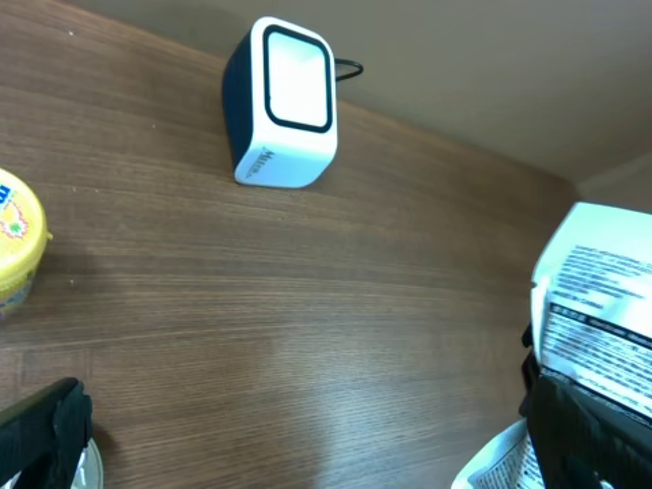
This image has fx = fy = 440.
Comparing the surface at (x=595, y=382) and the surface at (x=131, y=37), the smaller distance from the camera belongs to the surface at (x=595, y=382).
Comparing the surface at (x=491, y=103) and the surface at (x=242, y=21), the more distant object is the surface at (x=491, y=103).
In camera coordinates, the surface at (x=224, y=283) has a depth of 34.7 centimeters.
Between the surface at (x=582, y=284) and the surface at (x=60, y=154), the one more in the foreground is the surface at (x=582, y=284).
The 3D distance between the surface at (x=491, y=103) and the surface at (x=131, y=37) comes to 47.0 centimeters.
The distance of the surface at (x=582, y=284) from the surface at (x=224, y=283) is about 26.1 centimeters.
